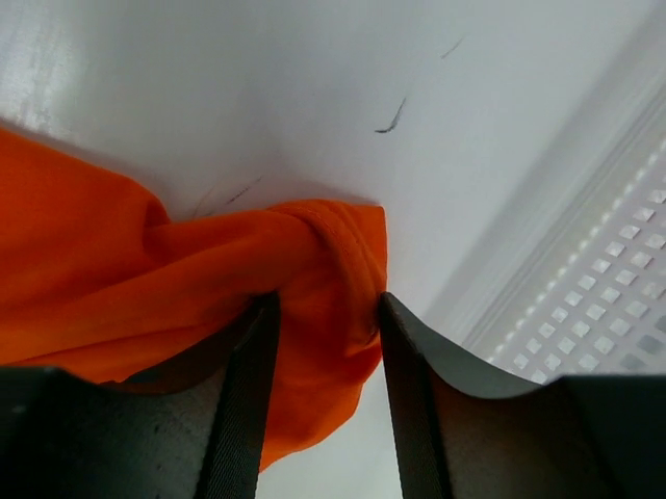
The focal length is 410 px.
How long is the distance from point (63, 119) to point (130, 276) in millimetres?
43

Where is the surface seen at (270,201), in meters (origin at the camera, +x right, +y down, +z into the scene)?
(-0.021, -0.016, 0.135)

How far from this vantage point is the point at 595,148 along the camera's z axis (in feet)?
0.637

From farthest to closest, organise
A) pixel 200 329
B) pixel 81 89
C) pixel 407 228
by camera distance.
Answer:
pixel 407 228 → pixel 200 329 → pixel 81 89

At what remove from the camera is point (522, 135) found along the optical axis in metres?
0.170

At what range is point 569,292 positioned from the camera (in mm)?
212

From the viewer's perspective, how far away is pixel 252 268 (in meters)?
0.121

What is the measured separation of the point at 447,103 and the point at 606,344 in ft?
0.434

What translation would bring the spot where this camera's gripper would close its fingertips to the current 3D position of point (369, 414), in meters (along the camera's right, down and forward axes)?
(0.022, 0.070, 0.067)

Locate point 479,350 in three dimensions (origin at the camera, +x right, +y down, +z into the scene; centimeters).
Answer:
(8.3, 5.8, 23.2)

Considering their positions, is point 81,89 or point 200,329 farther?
point 200,329

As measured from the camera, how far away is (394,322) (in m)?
0.110

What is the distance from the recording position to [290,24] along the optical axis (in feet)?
0.369

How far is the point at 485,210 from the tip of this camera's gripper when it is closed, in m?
0.085

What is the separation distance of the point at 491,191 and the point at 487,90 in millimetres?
44

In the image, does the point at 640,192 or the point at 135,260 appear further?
the point at 640,192

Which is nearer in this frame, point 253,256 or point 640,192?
point 253,256

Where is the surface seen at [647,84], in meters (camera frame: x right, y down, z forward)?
(0.147, -0.077, 0.189)

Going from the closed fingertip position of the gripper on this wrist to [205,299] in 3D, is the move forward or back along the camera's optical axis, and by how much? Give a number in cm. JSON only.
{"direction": "back", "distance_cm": 3.1}

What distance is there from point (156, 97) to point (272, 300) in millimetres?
66

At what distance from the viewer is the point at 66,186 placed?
0.102m

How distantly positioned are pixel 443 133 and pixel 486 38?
34 mm

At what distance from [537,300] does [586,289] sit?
0.027m

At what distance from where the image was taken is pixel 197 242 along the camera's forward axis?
0.389ft

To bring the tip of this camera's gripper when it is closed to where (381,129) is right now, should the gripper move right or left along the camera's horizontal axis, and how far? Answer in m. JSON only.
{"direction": "right", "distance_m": 0.019}

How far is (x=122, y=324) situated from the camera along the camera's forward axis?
111 millimetres

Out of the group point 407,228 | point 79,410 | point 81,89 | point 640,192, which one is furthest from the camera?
point 640,192
